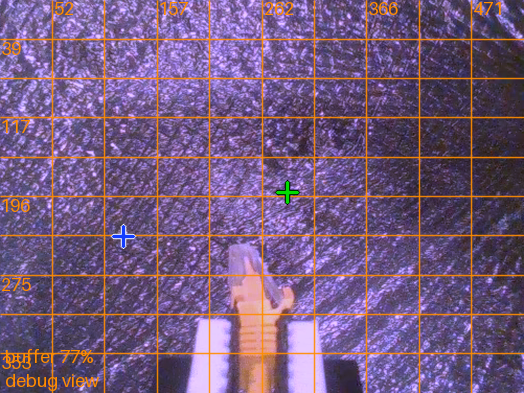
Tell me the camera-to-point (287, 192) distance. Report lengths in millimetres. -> 338 mm or so.
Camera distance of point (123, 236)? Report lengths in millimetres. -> Its depth is about 329 mm.
